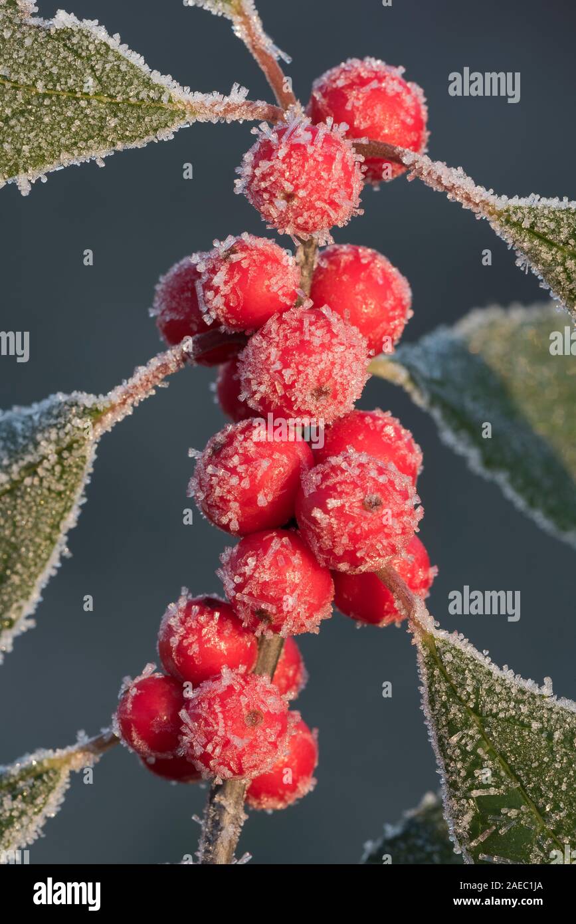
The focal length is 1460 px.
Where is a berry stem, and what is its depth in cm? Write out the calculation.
Position in the image: (232, 790)
Opposite edges: (211, 864), (274, 635)
Size in pixels = sqrt((274 - 211)^2 + (864 - 635)^2) = 238 px
True size: about 1.4 cm
Distance from the camera = focal length * true size / size in pixels = 1460 * 1.4 / 238 = 8.6 cm
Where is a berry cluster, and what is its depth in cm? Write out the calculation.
Position in the image: (282, 468)
Opposite edges: (249, 801), (349, 64)
Size in pixels = sqrt((349 - 249)^2 + (801 - 64)^2) = 744 px
True size: about 4.6 cm
Distance from the camera = focal length * true size / size in pixels = 1460 * 4.6 / 744 = 9.0 cm
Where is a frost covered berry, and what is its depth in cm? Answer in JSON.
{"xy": [305, 366], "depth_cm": 8.8}
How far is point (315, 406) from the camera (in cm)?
8.9
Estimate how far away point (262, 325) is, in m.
0.091
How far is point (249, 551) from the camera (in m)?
0.089
